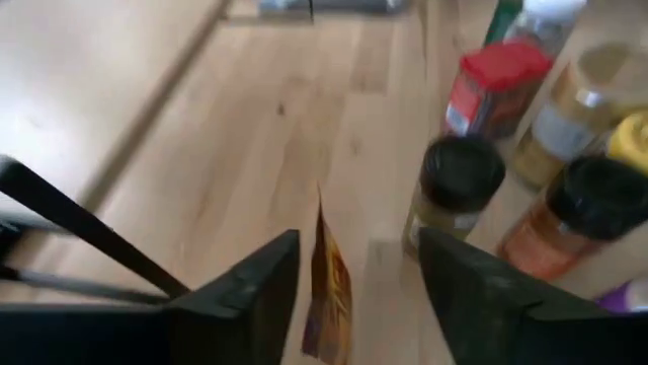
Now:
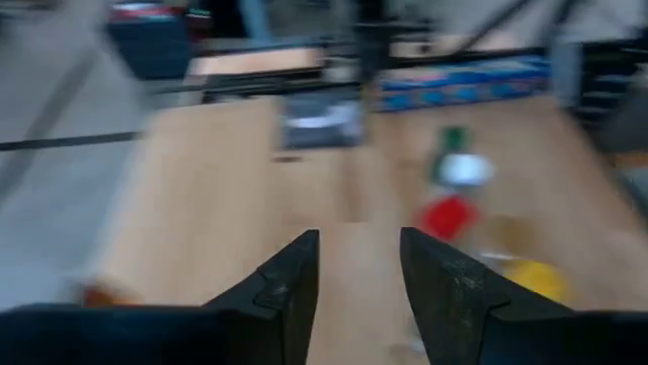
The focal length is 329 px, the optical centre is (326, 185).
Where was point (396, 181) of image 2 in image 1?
[442, 57]
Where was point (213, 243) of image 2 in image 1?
[187, 93]
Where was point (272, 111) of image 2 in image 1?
out of view
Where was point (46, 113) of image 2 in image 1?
hidden
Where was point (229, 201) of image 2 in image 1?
[222, 54]
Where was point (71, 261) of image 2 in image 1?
hidden
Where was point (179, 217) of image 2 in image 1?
[160, 63]
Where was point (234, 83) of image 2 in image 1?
out of view
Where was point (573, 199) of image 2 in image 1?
out of view
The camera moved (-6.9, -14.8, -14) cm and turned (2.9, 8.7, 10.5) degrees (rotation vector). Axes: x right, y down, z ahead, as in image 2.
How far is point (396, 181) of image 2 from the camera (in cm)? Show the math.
Same point in image 1: (442, 57)
Lens distortion: small
Without the rotation = (442, 57) rotated by (-2.9, -8.7, -10.5) degrees = (365, 66)
Parallax in y = 66 - 181 = -115 px
Pixels from centre = 66 - 185 = -119 px
Depth = (focal length * move down - pixels from centre * move ahead) / parallax = (329 * (-14.8) - (-119) * (-14)) / (-115) = (-4869.2 - 1666) / (-115) = -6535.2 / (-115) = 56.8 cm
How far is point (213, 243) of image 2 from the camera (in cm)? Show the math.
Same point in image 1: (187, 93)
Lens distortion: small
Without the rotation = (187, 93) rotated by (-2.9, -8.7, -10.5) degrees = (111, 137)
Parallax in y = 137 - 243 = -106 px
Pixels from centre = 137 - 185 = -48 px
Depth = (focal length * move down - pixels from centre * move ahead) / parallax = (329 * (-14.8) - (-48) * (-14)) / (-106) = (-4869.2 - 672) / (-106) = -5541.2 / (-106) = 52.3 cm
